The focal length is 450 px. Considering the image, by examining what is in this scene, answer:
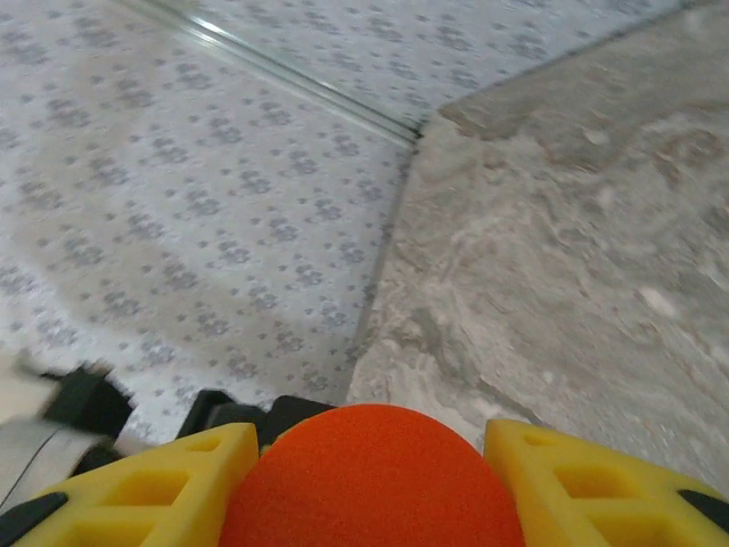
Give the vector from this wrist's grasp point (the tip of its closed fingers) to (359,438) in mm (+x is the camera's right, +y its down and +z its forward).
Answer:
(-2, -6, -13)

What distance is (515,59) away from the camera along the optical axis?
0.53 m

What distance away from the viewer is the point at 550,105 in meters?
0.49

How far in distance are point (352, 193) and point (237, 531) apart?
73.1cm

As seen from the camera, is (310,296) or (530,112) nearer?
(530,112)

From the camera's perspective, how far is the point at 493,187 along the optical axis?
54.4cm

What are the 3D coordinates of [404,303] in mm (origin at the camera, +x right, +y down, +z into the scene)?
(56, 43, 646)

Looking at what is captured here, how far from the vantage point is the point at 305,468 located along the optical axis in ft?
0.25

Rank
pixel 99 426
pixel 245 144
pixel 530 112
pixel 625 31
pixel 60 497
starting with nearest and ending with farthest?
pixel 60 497 < pixel 99 426 < pixel 625 31 < pixel 530 112 < pixel 245 144

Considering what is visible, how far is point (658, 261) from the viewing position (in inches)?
13.62

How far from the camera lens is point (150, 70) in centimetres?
62.8

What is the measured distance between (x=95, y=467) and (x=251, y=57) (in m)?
0.70

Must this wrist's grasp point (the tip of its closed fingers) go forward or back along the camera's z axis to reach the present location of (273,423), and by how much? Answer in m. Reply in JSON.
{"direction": "forward", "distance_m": 0.062}

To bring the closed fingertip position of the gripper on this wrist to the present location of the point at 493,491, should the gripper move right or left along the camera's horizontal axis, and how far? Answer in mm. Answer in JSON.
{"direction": "right", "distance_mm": 20}

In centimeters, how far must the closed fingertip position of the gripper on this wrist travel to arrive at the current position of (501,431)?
2.7

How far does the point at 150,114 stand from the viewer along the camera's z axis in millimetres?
633

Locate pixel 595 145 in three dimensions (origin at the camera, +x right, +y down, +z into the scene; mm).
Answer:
(222, -125, 429)

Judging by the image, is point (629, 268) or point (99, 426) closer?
point (99, 426)

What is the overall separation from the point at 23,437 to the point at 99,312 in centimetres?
60.5

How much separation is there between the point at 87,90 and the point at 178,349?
382 millimetres

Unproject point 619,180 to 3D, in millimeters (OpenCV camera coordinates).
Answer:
(226, -84, 395)

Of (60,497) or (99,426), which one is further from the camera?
(99,426)

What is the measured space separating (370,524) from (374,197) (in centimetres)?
75.0

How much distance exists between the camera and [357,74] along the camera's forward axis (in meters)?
0.68

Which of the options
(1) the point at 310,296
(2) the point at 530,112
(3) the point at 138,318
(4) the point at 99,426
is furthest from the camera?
(1) the point at 310,296

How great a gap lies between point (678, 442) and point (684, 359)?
0.187 ft

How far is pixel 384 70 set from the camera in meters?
0.64
